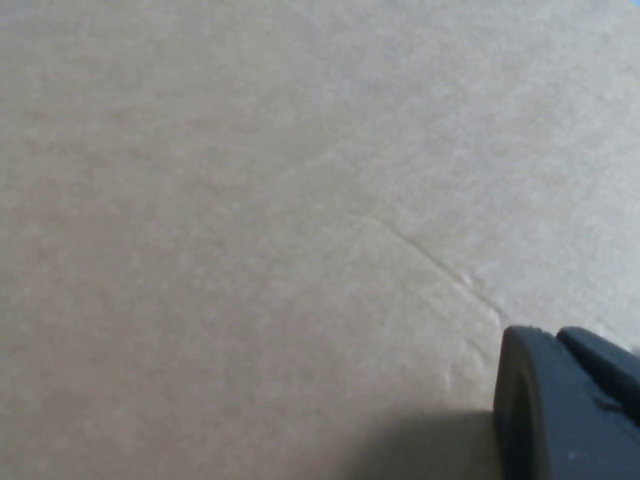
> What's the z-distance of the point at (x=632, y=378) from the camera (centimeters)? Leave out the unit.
9.4
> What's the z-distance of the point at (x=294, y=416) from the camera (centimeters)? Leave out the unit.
11.2
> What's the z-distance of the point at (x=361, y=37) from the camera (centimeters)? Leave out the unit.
19.3
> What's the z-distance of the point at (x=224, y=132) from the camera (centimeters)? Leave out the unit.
15.7
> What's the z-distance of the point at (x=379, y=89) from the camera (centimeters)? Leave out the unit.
17.8
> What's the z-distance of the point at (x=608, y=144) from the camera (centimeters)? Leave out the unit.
17.7
